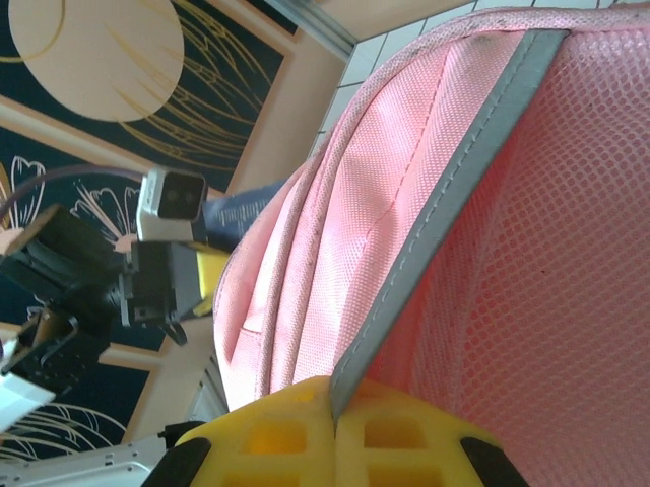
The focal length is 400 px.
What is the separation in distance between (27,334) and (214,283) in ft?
0.737

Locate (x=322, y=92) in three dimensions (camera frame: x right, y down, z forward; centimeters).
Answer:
(-0.5, -33.6, 86.8)

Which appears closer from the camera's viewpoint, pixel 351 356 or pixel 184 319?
pixel 351 356

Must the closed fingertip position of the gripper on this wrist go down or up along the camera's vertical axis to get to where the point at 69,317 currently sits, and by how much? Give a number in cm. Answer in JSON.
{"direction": "down", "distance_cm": 2.8}

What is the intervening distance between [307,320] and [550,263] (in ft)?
0.226

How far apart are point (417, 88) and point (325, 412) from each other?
8.9 cm

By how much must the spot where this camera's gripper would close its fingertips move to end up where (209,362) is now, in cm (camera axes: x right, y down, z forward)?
(-25.0, 21.4, 76.9)

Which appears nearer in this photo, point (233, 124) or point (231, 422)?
point (231, 422)

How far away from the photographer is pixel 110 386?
773 mm

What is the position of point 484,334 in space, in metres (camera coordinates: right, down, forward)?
(0.044, 0.024, 0.109)

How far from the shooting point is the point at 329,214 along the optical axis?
0.121 m

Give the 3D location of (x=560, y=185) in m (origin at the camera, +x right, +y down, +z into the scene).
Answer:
(0.062, -0.017, 0.106)

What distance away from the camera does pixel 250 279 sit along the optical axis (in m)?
0.188

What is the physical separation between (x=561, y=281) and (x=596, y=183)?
0.027 m

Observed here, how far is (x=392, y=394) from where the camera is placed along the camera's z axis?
0.256 ft

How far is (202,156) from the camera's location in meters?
0.774

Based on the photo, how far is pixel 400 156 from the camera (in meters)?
0.110

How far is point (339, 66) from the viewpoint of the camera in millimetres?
875

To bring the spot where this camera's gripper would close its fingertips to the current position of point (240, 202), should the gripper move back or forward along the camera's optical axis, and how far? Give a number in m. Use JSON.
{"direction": "forward", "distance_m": 0.214}

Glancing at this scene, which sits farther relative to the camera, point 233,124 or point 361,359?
point 233,124

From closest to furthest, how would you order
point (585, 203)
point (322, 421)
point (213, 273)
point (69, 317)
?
point (322, 421) → point (585, 203) → point (213, 273) → point (69, 317)

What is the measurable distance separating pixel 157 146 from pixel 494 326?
2.441ft

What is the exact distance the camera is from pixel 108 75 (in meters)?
0.668

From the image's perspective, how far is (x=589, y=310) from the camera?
0.347ft

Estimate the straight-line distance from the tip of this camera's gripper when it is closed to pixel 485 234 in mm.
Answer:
58

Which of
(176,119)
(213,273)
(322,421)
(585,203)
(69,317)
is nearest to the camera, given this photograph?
(322,421)

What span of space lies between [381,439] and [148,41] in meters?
0.795
